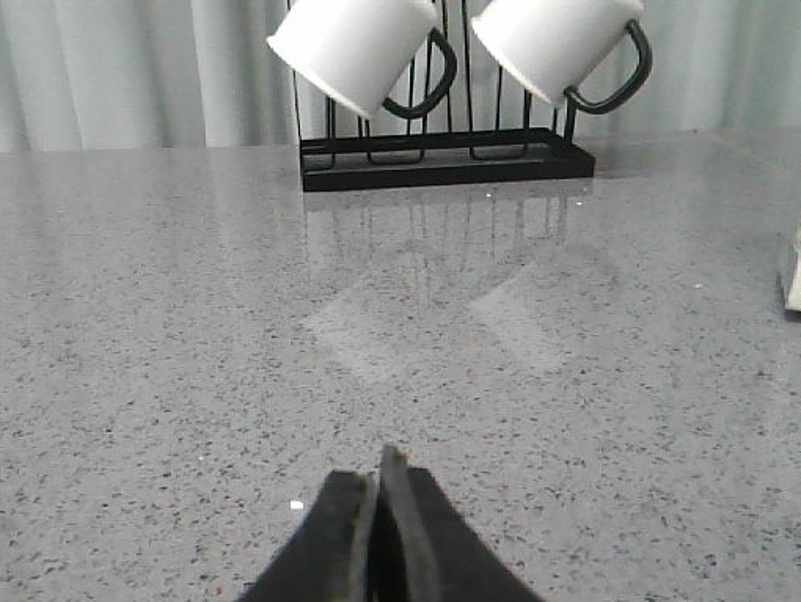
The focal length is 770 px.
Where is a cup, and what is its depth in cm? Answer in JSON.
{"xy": [349, 47], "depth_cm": 50.2}
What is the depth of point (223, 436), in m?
0.278
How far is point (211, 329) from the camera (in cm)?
36.2
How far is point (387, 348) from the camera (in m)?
0.338
